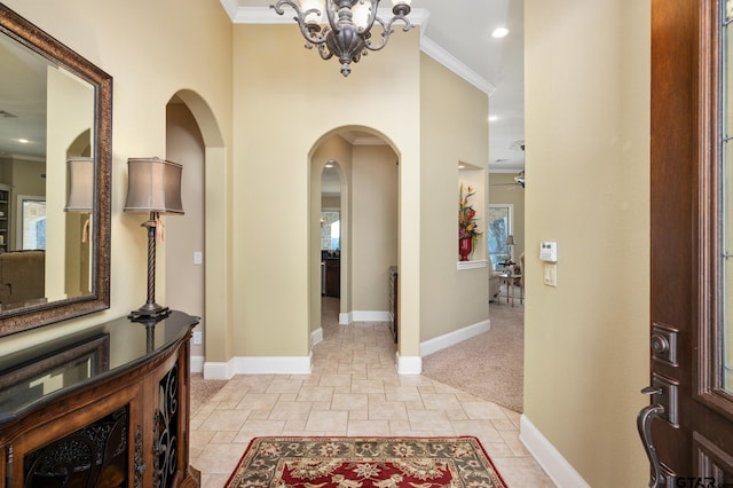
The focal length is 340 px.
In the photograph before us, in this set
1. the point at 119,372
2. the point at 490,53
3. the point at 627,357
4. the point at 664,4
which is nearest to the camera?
the point at 664,4

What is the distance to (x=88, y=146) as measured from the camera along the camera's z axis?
5.16 feet

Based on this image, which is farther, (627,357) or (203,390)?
(203,390)

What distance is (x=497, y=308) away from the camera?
6.57 m

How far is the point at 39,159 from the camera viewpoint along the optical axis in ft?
4.40

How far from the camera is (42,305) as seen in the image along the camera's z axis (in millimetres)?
1320

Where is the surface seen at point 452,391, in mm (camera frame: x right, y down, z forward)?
(774, 1317, 3012)

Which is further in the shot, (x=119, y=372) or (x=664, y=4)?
(x=119, y=372)

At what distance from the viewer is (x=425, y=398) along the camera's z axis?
2875 millimetres

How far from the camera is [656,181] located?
876 millimetres

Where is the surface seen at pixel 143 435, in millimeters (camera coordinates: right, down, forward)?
(-804, 692, 1214)

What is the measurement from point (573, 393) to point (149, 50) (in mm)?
3083

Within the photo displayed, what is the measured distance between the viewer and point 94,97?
162 cm

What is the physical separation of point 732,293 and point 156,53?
2.84m

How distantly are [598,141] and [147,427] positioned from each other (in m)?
2.22

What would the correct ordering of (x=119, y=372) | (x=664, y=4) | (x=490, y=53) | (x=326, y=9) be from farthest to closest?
(x=490, y=53) → (x=326, y=9) → (x=119, y=372) → (x=664, y=4)

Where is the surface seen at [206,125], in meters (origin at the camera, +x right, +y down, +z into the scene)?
(-1.45, -1.07, 3.04)

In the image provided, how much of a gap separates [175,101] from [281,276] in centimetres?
202

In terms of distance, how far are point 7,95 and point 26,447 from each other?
3.92 ft

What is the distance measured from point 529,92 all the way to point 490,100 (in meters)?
3.64

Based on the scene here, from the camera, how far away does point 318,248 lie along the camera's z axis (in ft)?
15.1

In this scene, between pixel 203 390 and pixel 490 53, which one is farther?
pixel 490 53

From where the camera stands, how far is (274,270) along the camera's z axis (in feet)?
11.1
